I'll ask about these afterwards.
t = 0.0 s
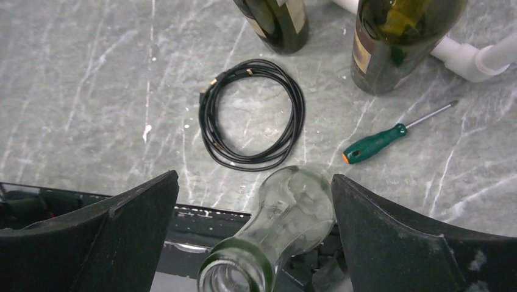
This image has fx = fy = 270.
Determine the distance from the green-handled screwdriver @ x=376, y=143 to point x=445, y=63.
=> 13.4 cm.
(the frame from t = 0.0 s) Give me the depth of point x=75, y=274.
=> 6.9 cm.
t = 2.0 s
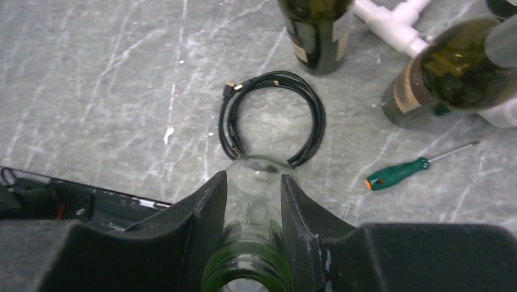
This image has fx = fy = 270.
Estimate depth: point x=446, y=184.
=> 37.2 cm.
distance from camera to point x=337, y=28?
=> 25.8 cm.
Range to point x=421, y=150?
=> 38.0 cm.
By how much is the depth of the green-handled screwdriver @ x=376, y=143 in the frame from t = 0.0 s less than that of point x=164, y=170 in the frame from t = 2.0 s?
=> 12.9 cm.
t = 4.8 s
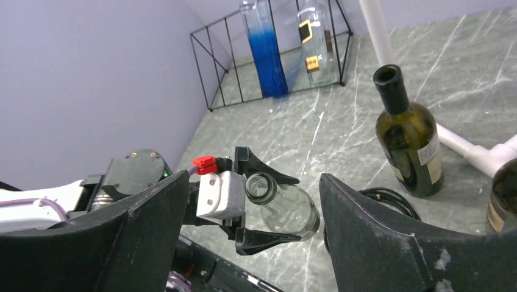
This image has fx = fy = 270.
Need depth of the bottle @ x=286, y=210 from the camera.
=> 36.3 cm.
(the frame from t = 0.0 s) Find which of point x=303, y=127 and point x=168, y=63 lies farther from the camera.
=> Point x=168, y=63.
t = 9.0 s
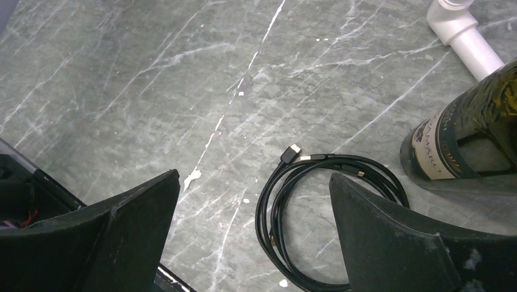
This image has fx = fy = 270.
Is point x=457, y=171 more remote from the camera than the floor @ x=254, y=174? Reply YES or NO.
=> NO.
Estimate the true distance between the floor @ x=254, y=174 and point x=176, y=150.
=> 12.0 cm.
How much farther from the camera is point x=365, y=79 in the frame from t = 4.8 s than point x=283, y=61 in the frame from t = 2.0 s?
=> 24.1 cm.
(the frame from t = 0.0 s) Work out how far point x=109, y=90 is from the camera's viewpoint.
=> 50.2 cm.
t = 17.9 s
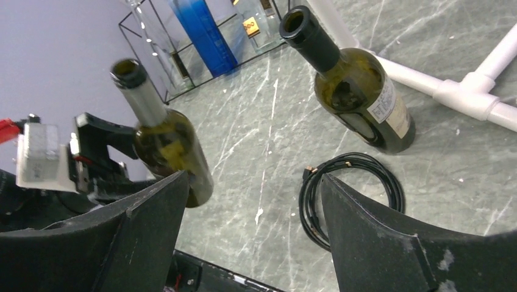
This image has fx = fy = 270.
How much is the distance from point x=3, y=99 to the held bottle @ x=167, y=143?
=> 63.4 cm.
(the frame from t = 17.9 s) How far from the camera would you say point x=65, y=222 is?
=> 7.8 cm.
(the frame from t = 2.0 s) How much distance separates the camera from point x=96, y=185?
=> 51.2 cm.
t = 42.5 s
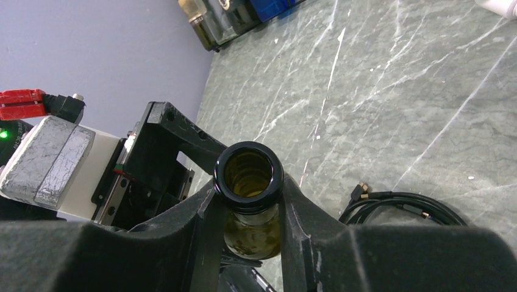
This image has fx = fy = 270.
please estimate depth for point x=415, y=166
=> 28.9 cm.
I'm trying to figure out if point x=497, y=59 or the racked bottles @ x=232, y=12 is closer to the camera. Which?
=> Point x=497, y=59.
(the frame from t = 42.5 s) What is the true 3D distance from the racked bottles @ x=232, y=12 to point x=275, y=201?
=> 55.4 cm.
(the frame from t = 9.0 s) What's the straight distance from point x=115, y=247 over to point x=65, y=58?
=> 50.5 cm.
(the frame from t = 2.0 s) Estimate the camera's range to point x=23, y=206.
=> 45.1 cm.
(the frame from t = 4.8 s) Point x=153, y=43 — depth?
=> 87.4 cm.
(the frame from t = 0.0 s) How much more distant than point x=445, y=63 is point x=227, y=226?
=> 8.6 cm.
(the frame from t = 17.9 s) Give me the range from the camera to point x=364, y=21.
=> 50.7 cm.
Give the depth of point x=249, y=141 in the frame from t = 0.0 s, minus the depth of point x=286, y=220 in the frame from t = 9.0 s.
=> 10.0 cm.
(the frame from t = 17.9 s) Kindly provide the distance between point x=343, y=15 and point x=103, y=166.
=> 51.3 cm.
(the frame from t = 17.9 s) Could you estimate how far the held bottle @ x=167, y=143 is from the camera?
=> 29.3 cm.
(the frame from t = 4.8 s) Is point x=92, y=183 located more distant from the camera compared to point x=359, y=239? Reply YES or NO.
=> YES.
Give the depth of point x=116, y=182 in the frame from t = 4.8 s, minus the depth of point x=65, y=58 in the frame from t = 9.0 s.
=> -17.9 cm.
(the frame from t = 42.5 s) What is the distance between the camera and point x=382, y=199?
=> 29.6 cm.
